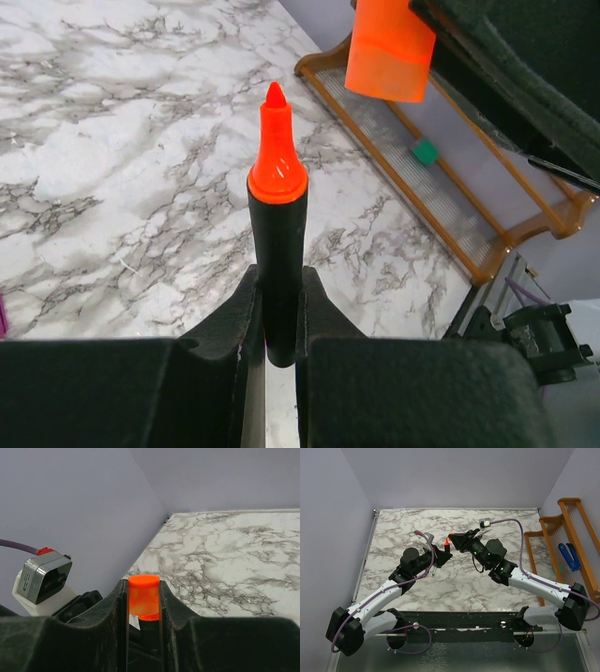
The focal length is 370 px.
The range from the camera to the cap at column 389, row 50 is 78 millimetres.
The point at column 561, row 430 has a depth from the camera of 549 millimetres.
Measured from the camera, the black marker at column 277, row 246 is 100 millimetres away.
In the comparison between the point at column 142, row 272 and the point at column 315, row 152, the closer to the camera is the point at column 142, row 272.
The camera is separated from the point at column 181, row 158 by 441 millimetres.
